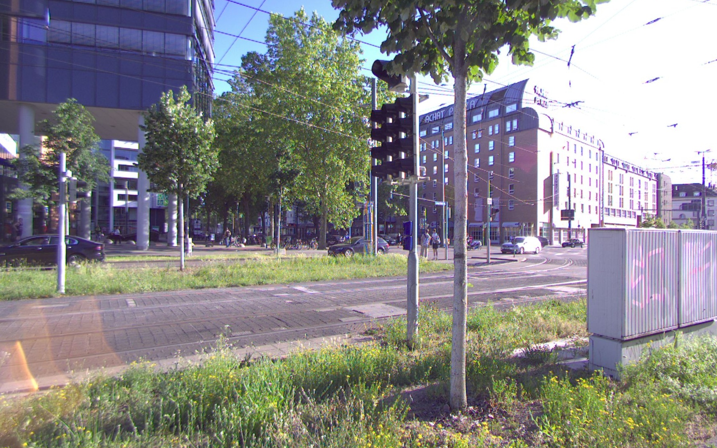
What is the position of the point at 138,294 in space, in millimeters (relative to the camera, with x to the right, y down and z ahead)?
(-5390, 1667, 9940)

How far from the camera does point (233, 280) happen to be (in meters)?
12.3

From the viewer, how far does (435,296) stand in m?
10.0

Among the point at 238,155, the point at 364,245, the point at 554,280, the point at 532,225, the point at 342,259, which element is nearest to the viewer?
the point at 554,280

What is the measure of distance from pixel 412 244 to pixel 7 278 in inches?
422

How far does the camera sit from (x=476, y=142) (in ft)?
257

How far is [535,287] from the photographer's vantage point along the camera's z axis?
11.7 m

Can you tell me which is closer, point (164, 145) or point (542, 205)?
point (164, 145)

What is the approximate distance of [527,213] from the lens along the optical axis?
69516 millimetres

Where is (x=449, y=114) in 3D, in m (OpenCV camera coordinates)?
(0.72, -0.84, 3.20)

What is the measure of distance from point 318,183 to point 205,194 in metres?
29.7

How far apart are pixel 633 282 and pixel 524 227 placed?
71449 millimetres

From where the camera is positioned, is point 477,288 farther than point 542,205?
No

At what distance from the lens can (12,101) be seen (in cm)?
2841

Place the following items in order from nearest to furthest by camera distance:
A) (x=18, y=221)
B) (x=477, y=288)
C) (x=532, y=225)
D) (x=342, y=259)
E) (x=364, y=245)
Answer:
(x=477, y=288) → (x=342, y=259) → (x=364, y=245) → (x=18, y=221) → (x=532, y=225)

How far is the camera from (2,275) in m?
11.4

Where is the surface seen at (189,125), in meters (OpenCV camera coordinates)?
(-6.17, -3.44, 14.76)

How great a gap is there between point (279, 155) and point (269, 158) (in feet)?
15.9

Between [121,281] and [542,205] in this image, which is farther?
[542,205]

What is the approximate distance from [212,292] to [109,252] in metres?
9.79

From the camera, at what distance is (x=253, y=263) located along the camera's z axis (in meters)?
16.6

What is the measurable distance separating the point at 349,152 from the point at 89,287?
1135 inches

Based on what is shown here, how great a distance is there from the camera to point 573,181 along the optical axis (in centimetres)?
7886
